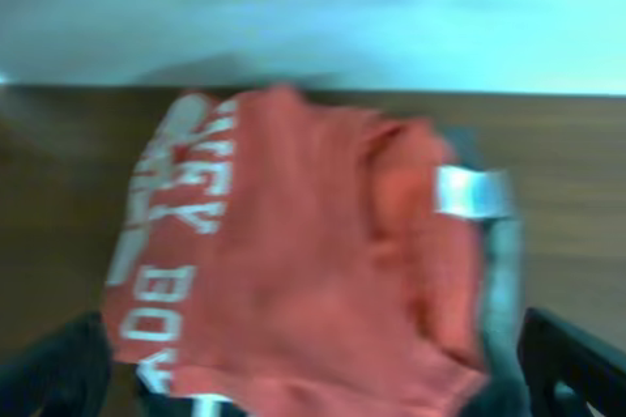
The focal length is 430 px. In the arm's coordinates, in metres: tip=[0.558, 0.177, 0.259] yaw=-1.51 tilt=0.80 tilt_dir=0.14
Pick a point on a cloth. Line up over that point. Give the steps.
Cloth: pixel (292, 292)
Going straight down, the gripper lands at: (335, 333)
Offset right in the picture ≈ -0.025 m
Offset up in the picture ≈ 0.022 m
Picture right, in the arm's axes = (cos(yaw), sin(yaw)) = (cos(-1.51), sin(-1.51)) = (0.061, -0.998)
Picture up, in the arm's axes = (-sin(yaw), cos(yaw)) = (0.998, 0.061)
Move = offset right × picture right + offset up × picture up = -0.025 × (0.061, -0.998) + 0.022 × (0.998, 0.061) = (0.020, 0.026) m
Goal = tip + move = (0.558, 0.177) + (0.020, 0.026) = (0.578, 0.203) m
Distance to move = √(0.020² + 0.026²) = 0.033 m
Lined up before the move (within 0.02 m)? 0.033 ≥ 0.02, so no
